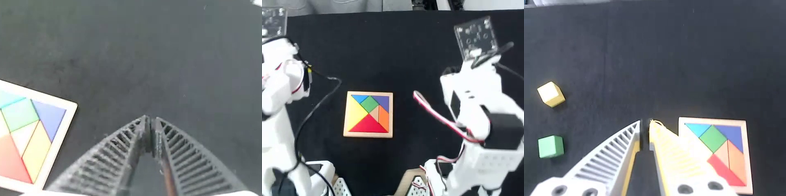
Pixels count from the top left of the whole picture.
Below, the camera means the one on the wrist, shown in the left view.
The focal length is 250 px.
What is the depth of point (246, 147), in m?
0.383
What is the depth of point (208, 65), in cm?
42.9
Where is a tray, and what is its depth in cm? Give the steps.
Position in the image: (60, 138)
Edge pixels: (5, 187), (35, 91)
Span in the image = √((35 − 5)² + (187 − 91)²) = 101 px
Physical span ≈ 12.3 cm
Distance = focal length × physical span / span in the image = 250 × 12.3 / 101 = 30.4 cm
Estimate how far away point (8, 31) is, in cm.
38.1
